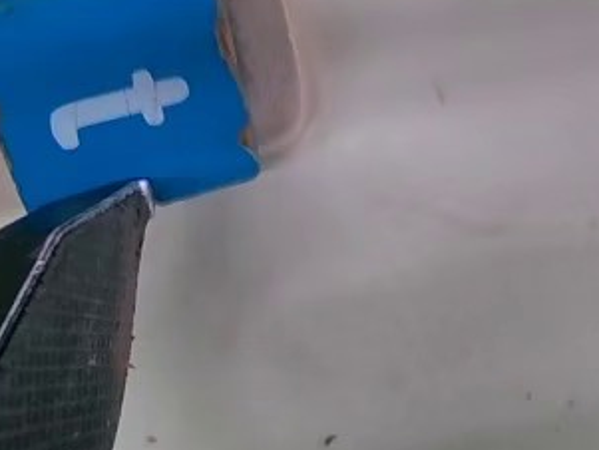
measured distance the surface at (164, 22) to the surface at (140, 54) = 0.5cm
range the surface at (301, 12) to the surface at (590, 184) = 5.4cm
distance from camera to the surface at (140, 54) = 10.2cm
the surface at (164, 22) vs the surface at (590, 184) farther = the surface at (590, 184)
